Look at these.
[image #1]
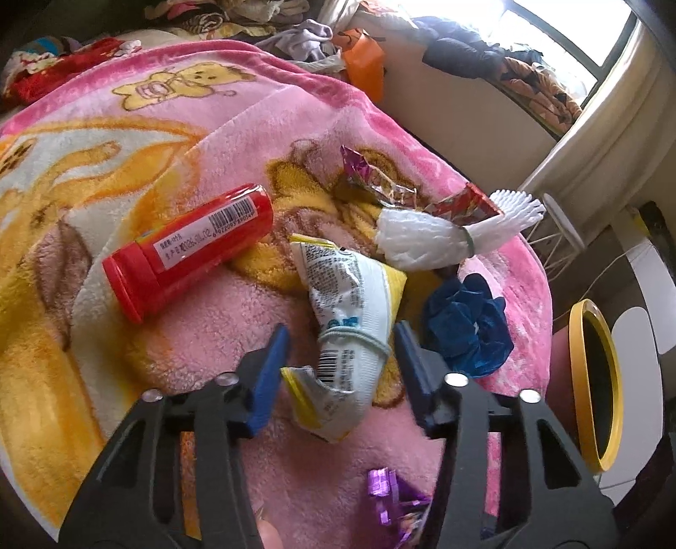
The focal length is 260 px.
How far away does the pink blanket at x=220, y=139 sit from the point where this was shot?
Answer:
The pink blanket at x=220, y=139 has a depth from the camera of 161 mm.
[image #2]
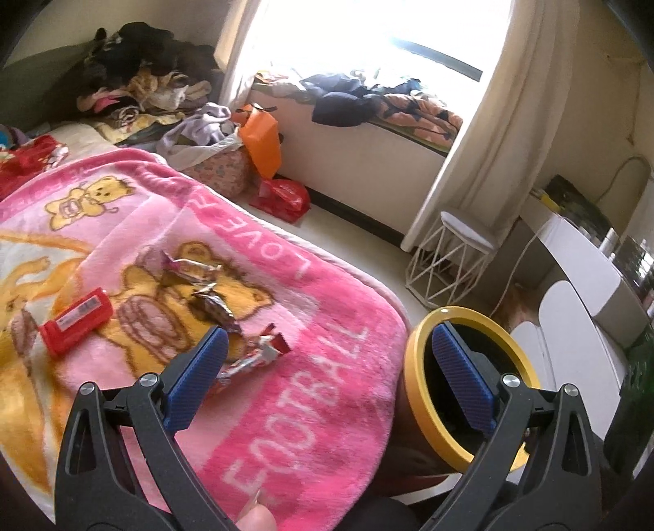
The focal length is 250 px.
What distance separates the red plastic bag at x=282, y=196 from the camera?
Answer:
The distance between the lens and the red plastic bag at x=282, y=196 is 1405 mm.
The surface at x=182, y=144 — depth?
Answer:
The camera sees the surface at x=182, y=144 at a depth of 1100 mm.
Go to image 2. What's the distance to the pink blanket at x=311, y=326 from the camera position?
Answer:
The pink blanket at x=311, y=326 sits 290 mm from the camera.
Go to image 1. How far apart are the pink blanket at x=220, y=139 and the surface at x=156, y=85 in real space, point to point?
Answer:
The Euclidean distance from the pink blanket at x=220, y=139 to the surface at x=156, y=85 measures 262 mm.
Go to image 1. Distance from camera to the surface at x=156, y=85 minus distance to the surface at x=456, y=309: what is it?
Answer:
The depth of the surface at x=156, y=85 exceeds that of the surface at x=456, y=309 by 92 mm.
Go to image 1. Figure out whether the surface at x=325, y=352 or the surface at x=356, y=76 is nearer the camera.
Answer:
Depth-wise, of the surface at x=356, y=76 and the surface at x=325, y=352, the nearer is the surface at x=325, y=352.
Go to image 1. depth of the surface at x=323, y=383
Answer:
From the look of it, the surface at x=323, y=383 is 87 mm from the camera.
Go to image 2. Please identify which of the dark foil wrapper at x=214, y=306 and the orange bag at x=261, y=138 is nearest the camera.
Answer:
Of the dark foil wrapper at x=214, y=306 and the orange bag at x=261, y=138, the lower depth value goes to the dark foil wrapper.
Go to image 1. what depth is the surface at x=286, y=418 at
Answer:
The distance from the camera to the surface at x=286, y=418 is 99 mm.
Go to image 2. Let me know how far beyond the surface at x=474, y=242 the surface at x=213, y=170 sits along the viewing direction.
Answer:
The surface at x=213, y=170 is more remote from the camera than the surface at x=474, y=242 by 262 mm.
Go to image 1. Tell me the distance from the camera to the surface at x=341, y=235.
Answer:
The distance between the lens and the surface at x=341, y=235 is 172 mm.
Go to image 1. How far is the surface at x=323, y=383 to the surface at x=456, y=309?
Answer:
The distance from the surface at x=323, y=383 to the surface at x=456, y=309 is 98 mm.
